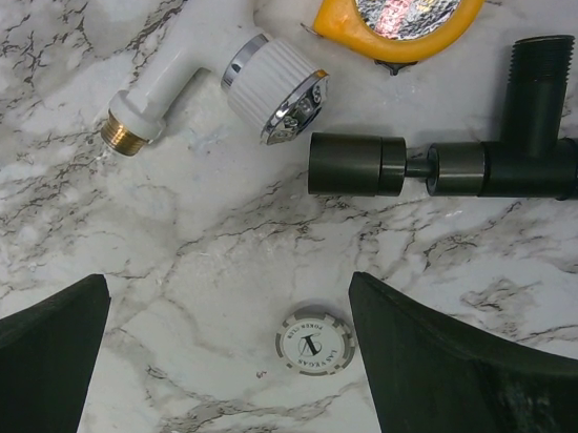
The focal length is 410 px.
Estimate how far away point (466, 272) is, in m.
0.205
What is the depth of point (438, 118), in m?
0.184
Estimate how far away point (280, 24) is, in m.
0.184
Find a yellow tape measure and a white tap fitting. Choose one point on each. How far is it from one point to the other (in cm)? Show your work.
Yellow tape measure: pixel (397, 20), depth ≈ 15.7 cm
White tap fitting: pixel (276, 88), depth ≈ 15.8 cm
Difference across the image ≈ 5.4 cm
Depth difference = 15.8 - 15.7 = 0.1 cm
Total distance = sqrt(difference across the image^2 + depth difference^2) = sqrt(5.4^2 + 0.1^2) = 5.4 cm
